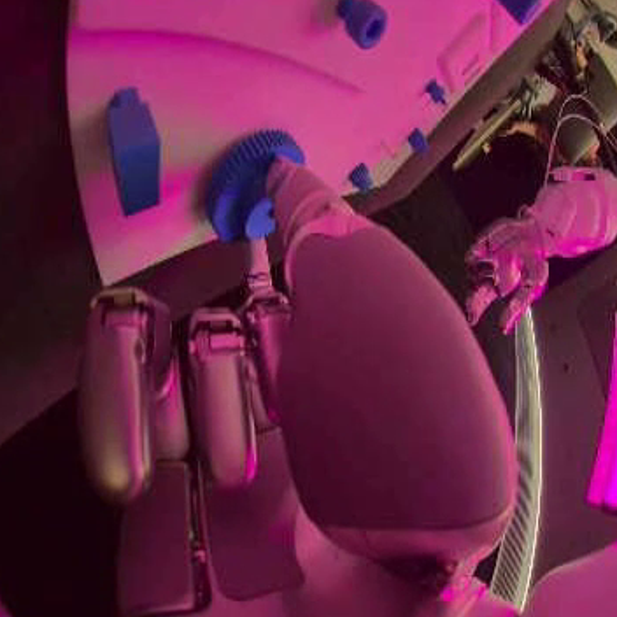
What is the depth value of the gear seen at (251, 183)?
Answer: Roughly 11.7 centimeters
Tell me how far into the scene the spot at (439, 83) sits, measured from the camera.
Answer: Roughly 16.5 centimeters
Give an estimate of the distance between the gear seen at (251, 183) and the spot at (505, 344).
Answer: Roughly 245.0 centimeters
